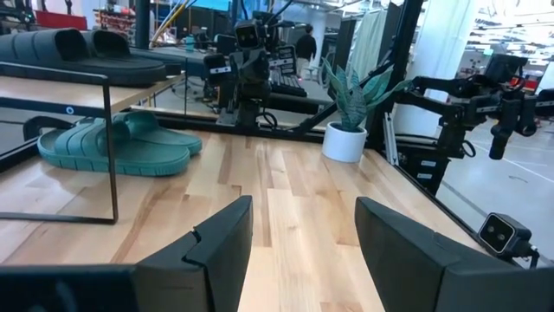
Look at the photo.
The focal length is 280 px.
Judging by depth only, is the surface at (25, 269) nearer to the viewer than the black slides at (82, 53)?
Answer:
Yes.
Find the depth of the surface at (170, 198). (in cm)
Answer:
~41.3 cm.
What's the camera depth reading for the surface at (348, 109) in cm?
Answer:
~63.9 cm.
how far between the surface at (500, 33) and the black slides at (82, 53)
(in cm)
Answer:
~378.6 cm.
In terms of depth, which comes first from the camera: the surface at (35, 231) or the surface at (455, 23)?
Answer:
The surface at (35, 231).
How much more distant than the surface at (49, 201) is the surface at (500, 33) in cm?
Answer:
~254.2 cm.
Say how far the surface at (455, 23) is from the surface at (25, 269). (in cm)
Answer:
~402.5 cm.
